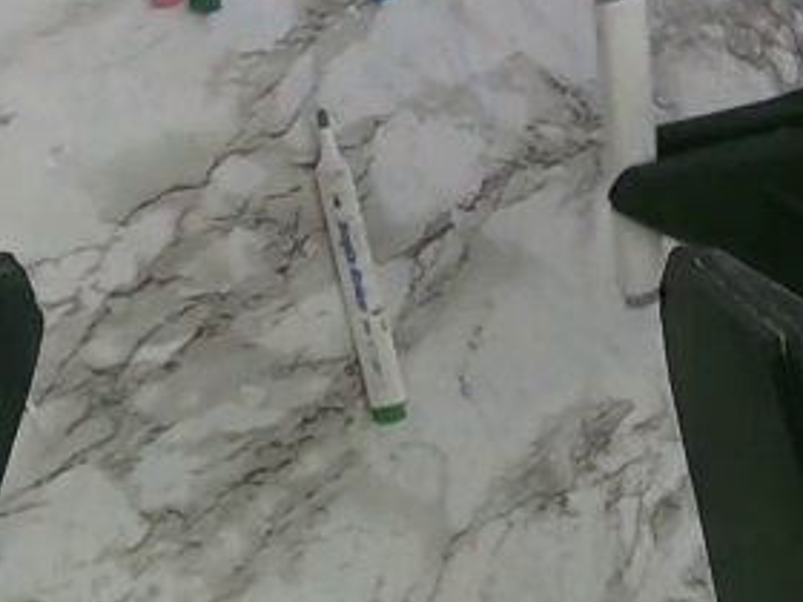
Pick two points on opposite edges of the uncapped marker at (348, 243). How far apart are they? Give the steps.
Actual span ~ 11.0 cm
Opposite edges: (316, 114), (393, 419)
Span in the image = sqrt((393 - 316)**2 + (419 - 114)**2) = 315 px
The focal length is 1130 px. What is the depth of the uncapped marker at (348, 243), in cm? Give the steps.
Depth = focal length * actual span / span in the image = 1130 * 11.0 / 315 = 39.5 cm
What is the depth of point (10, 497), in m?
0.299
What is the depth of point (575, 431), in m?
0.470
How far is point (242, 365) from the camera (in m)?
0.361
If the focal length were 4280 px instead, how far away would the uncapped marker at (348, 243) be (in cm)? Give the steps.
Depth = focal length * actual span / span in the image = 4280 * 11.0 / 315 = 149.5 cm
